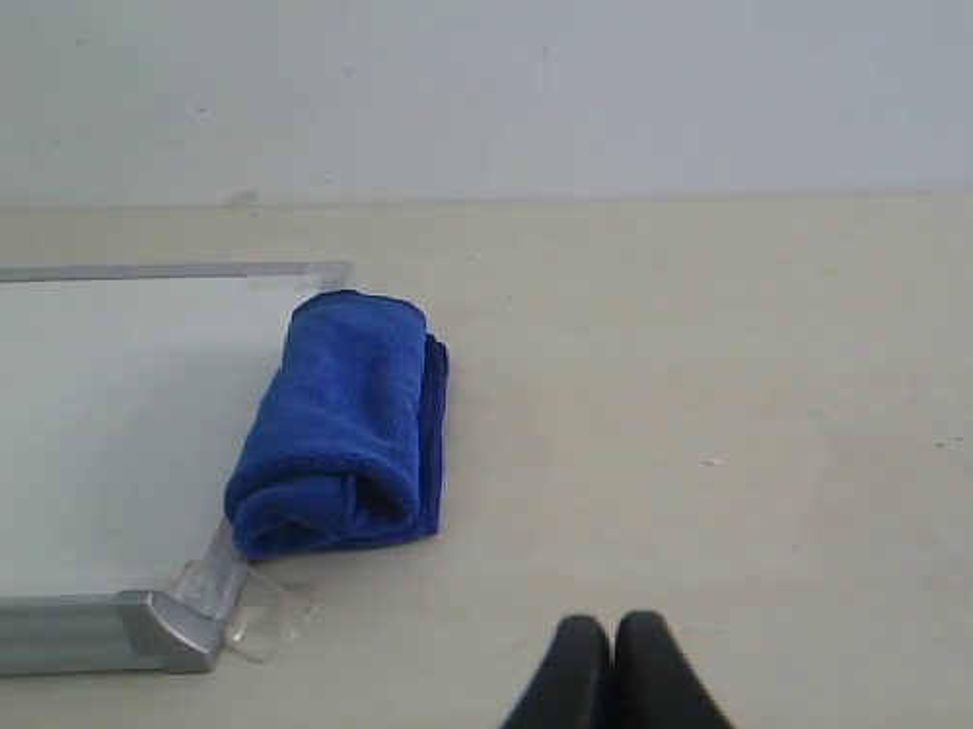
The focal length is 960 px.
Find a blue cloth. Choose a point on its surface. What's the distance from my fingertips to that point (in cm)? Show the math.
Where the fingertips would meet: pixel (614, 680), depth ≈ 12.0 cm
Blue cloth: pixel (341, 457), depth ≈ 35.7 cm
Forward = object depth - fingertip depth = 35.7 - 12.0 = 23.7 cm
Right of the fingertips ≈ -10.2 cm
Down from the fingertips ≈ -2.0 cm
Straight-line distance = √(forward² + right² + down²) = √(23.7² + (-10.2)² + (-2.0)²) = 25.9 cm
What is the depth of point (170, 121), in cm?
61.8
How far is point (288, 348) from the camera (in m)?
0.43
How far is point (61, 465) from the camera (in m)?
0.42
